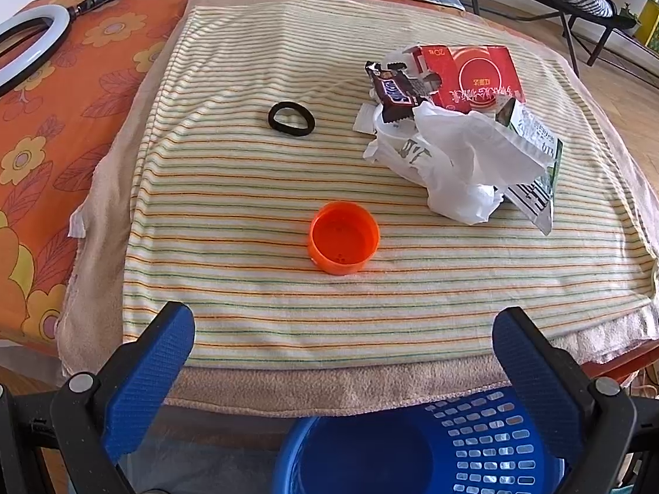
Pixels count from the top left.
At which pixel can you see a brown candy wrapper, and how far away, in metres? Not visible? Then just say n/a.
(x=396, y=86), 0.314 m

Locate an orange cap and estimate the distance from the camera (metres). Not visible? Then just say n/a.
(x=343, y=237), 0.251 m

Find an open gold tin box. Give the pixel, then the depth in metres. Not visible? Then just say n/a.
n/a

